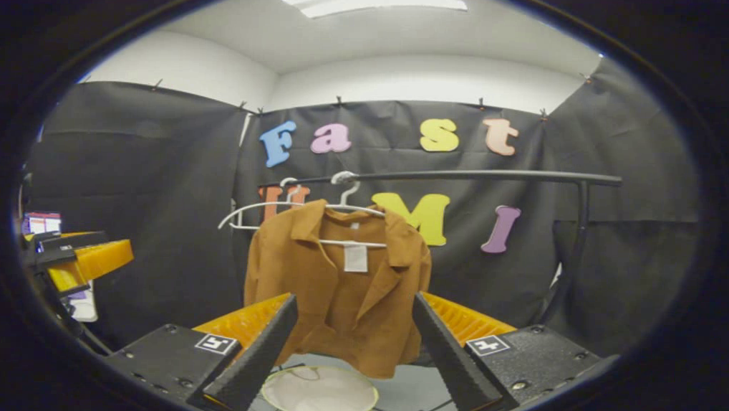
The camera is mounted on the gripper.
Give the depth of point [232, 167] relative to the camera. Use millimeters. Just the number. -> 1020
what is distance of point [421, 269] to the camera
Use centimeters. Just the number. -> 43.9
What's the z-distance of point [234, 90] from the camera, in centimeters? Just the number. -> 118.7
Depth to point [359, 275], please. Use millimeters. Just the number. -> 462
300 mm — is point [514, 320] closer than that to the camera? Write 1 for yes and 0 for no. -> 0
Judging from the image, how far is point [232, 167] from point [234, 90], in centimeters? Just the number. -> 87.9
